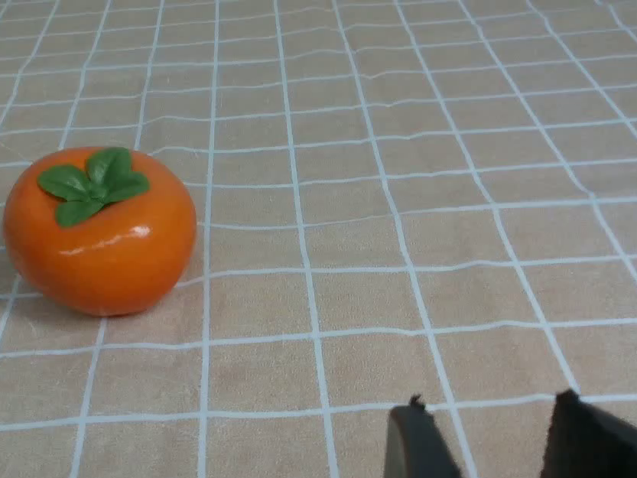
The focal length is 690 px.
**Question:** Please check if the orange persimmon at pixel <100, 229>'s width goes beyond 4.2 in. (yes/no)
**Answer:** No

**Question:** Tell me how far into the scene the orange persimmon at pixel <100, 229> sits, measured from the camera. In inches, please. Round it.
**Answer:** 11 in

